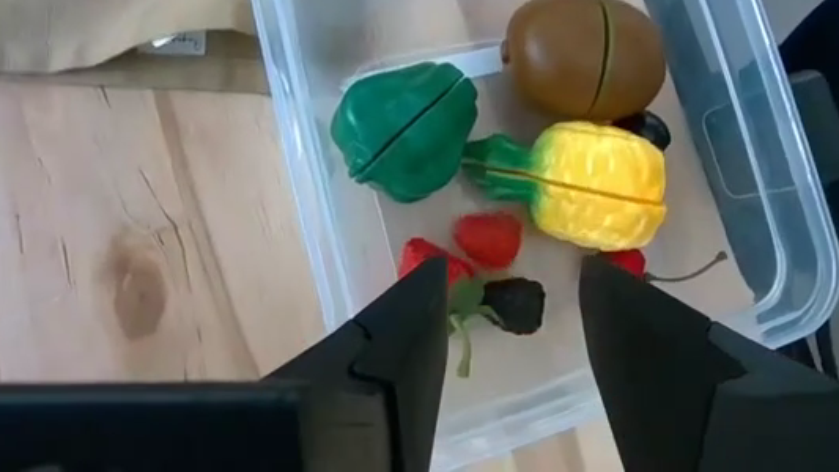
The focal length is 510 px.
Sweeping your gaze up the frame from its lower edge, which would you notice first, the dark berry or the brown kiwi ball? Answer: the dark berry
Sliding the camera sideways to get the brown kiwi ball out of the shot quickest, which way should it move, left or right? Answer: left
